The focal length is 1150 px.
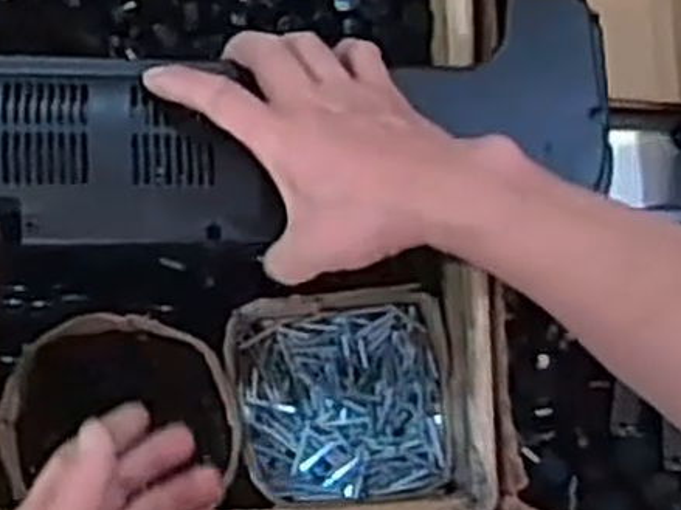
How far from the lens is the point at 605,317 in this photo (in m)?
0.551

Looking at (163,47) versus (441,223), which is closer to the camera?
(441,223)

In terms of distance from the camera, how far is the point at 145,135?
65.4cm

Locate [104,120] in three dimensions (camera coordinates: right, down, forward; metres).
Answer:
(-0.133, -0.076, 0.652)

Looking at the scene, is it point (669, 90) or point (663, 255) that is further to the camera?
point (669, 90)

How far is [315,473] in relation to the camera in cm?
81.5

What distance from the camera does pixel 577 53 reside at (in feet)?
2.422

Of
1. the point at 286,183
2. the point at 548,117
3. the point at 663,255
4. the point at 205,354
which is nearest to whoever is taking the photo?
the point at 663,255

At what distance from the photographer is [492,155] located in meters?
0.580

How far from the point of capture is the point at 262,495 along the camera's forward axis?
792mm

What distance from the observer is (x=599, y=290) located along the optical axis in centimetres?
54.7

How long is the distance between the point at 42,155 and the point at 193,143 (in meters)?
0.084

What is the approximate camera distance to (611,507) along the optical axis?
810 mm

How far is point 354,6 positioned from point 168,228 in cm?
30.8

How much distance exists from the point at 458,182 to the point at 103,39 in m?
0.396

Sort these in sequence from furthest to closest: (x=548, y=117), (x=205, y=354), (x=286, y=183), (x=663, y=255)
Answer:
1. (x=205, y=354)
2. (x=548, y=117)
3. (x=286, y=183)
4. (x=663, y=255)

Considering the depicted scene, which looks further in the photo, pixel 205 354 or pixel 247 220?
pixel 205 354

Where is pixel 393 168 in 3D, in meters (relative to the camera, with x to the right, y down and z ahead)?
(0.027, -0.044, 0.591)

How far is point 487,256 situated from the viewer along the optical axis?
0.572 m

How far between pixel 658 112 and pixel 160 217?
1.363 ft

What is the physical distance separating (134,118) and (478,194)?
210 millimetres

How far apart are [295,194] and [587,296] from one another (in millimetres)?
167

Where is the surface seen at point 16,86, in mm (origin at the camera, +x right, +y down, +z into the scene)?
(-182, -94, 649)
